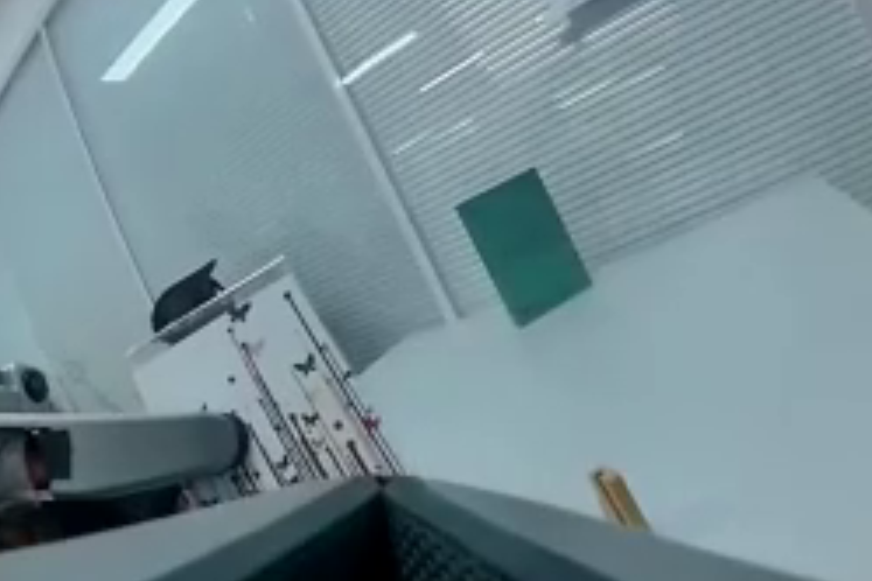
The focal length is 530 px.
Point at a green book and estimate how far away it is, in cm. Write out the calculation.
Position in the image: (516, 229)
Opposite edges: (488, 266), (563, 228)
Size in pixels = sqrt((563 - 488)**2 + (266 - 228)**2) = 84 px
Actual size ~ 16.3 cm
Distance from the camera = focal length * actual size / size in pixels = 530 * 16.3 / 84 = 102.8 cm
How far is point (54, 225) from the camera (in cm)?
211.4
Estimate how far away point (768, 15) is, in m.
0.858
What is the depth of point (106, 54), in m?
1.729
